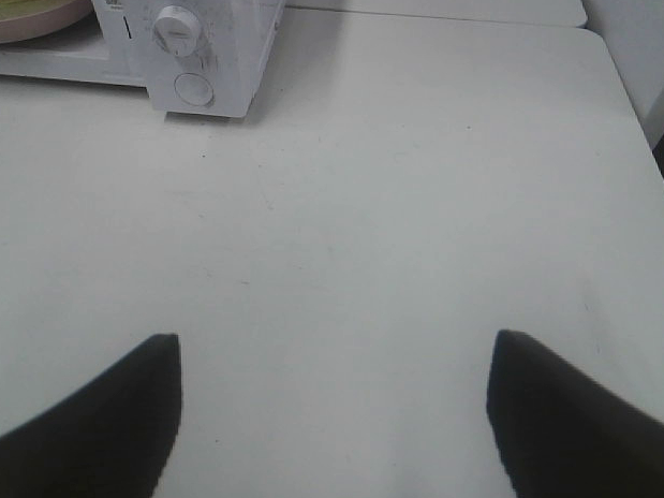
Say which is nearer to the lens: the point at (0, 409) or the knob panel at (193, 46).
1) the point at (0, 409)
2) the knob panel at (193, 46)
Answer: 1)
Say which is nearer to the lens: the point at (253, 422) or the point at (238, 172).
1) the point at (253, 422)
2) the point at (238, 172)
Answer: 1)
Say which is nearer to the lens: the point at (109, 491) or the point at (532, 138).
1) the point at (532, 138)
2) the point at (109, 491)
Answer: 2)
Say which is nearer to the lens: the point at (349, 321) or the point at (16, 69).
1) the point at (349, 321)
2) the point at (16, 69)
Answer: 1)
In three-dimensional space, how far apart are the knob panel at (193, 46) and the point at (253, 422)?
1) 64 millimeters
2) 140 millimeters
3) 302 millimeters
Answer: 3)
